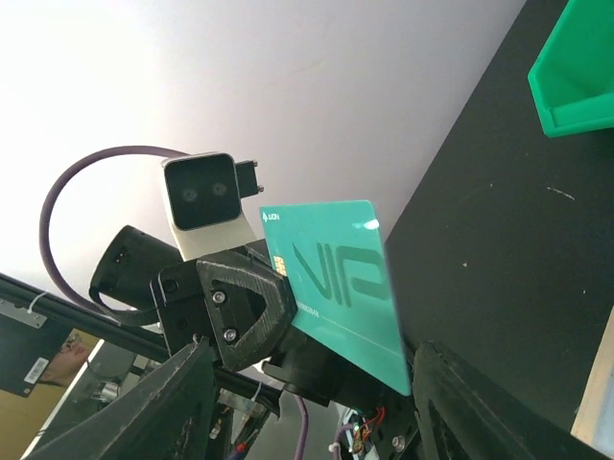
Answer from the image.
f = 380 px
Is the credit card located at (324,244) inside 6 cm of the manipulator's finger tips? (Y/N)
Y
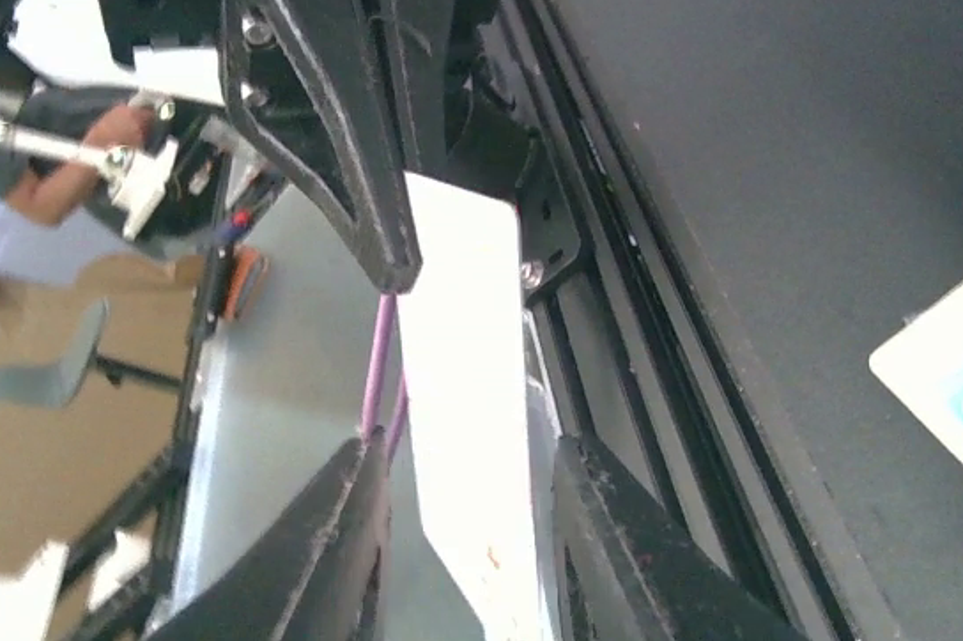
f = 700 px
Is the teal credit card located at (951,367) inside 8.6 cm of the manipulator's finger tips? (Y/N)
N
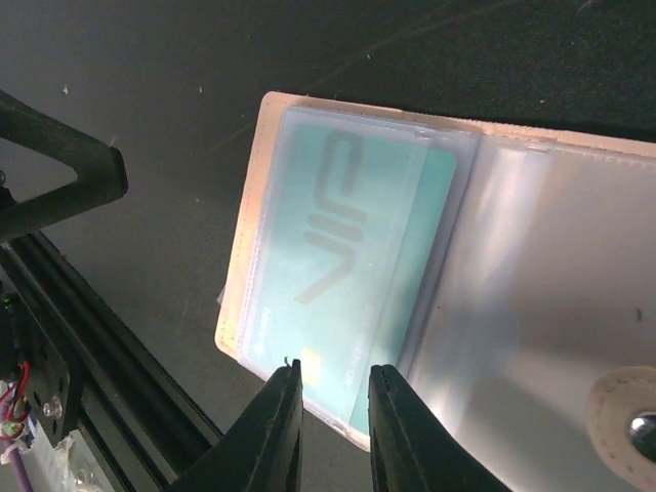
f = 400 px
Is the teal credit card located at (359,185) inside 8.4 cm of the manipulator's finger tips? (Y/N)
Y
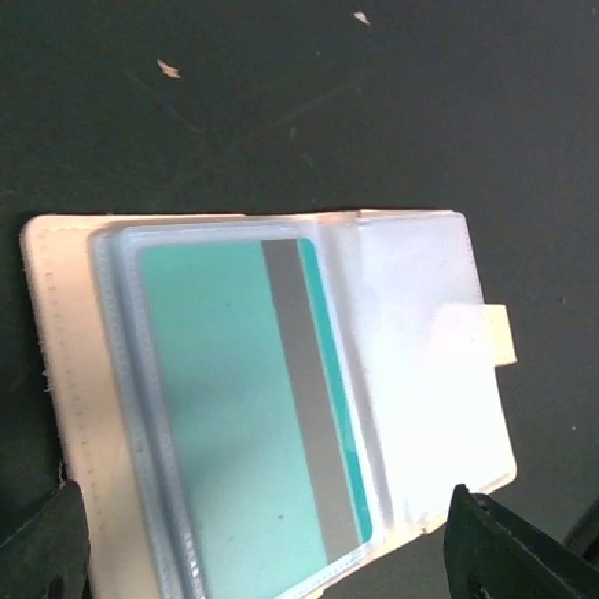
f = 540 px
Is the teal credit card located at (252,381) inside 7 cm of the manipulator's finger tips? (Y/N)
Y
